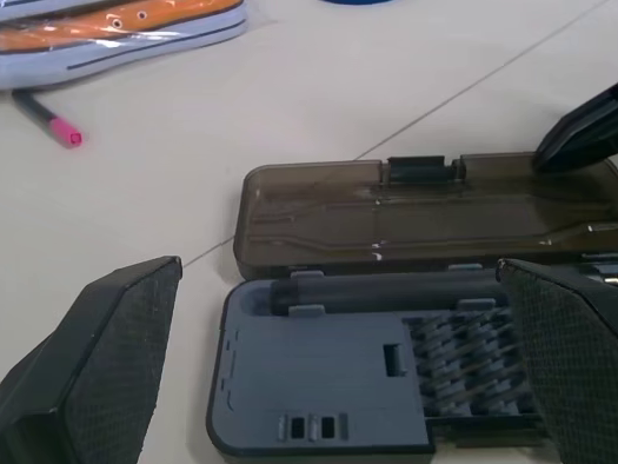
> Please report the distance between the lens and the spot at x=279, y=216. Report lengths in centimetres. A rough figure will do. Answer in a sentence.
Relative to the camera, the spot at x=279, y=216 sits at a depth of 25 centimetres.
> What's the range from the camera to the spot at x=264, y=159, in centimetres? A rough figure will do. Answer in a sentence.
Measured from the camera, the spot at x=264, y=159 is 30 centimetres away.
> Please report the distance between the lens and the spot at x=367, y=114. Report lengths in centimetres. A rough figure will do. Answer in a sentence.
The spot at x=367, y=114 appears at a camera distance of 34 centimetres.
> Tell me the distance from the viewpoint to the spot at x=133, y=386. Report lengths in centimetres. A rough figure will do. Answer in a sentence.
The depth of the spot at x=133, y=386 is 7 centimetres.
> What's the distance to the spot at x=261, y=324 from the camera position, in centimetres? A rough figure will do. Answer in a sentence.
The distance from the camera to the spot at x=261, y=324 comes out to 19 centimetres.
